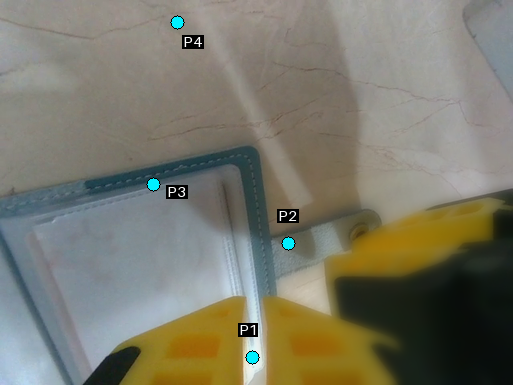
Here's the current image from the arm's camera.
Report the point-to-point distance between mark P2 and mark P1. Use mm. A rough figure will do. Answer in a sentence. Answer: The 3D distance between mark P2 and mark P1 comes to 55 millimeters.
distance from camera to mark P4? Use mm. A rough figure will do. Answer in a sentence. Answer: Judging by eye, mark P4 is 95 millimeters from the camera.
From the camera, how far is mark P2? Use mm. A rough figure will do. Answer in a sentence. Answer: In camera coordinates, mark P2 has a depth of 137 millimeters.
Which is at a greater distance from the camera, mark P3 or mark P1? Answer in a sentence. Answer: Depth comparison of mark P3 and mark P1: the farther is mark P1.
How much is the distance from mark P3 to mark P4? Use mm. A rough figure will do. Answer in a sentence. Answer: The Euclidean distance from mark P3 to mark P4 measures 50 millimeters.
